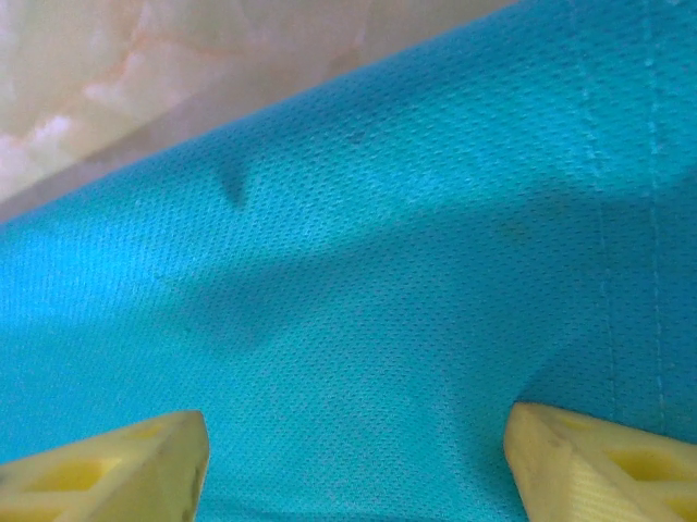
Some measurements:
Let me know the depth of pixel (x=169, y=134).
10.1 centimetres
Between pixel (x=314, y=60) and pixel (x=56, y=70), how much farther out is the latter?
2.2 centimetres
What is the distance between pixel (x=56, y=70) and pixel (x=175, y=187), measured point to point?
4.9 centimetres
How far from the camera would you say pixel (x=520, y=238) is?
8.1 centimetres
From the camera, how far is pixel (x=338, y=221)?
9.0 centimetres
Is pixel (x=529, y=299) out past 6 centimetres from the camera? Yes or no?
yes
